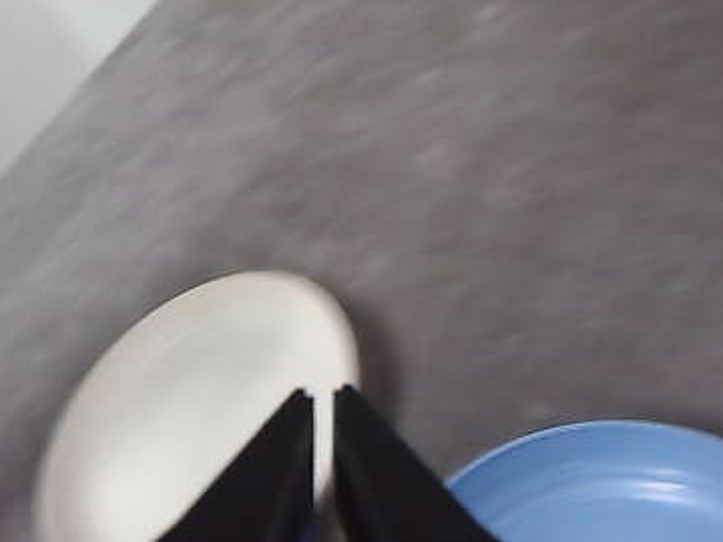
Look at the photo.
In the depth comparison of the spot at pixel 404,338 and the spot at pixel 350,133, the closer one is the spot at pixel 404,338.
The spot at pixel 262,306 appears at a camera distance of 21.1 inches.
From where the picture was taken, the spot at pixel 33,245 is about 28.6 inches away.
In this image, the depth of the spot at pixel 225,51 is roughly 30.4 inches.
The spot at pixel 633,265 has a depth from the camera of 17.8 inches.
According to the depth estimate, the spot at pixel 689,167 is 18.6 inches from the camera.
